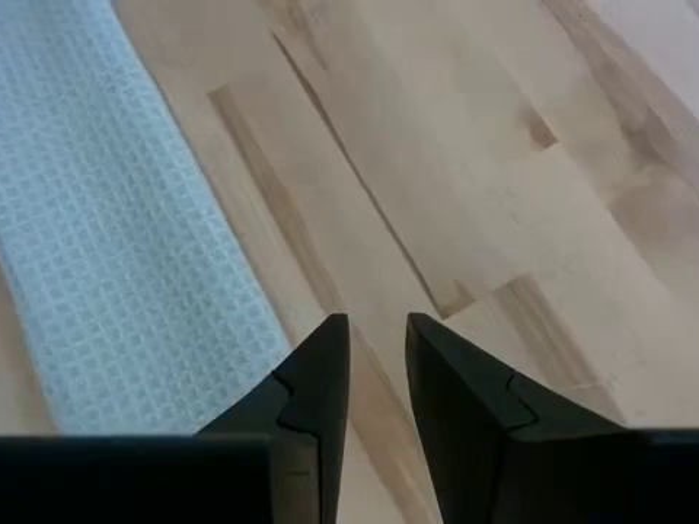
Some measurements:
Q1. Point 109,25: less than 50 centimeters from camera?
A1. yes

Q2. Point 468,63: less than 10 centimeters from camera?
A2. no

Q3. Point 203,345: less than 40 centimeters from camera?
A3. yes

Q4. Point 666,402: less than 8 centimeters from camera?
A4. no

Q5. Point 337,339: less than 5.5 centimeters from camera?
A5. no

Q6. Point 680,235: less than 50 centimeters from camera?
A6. yes

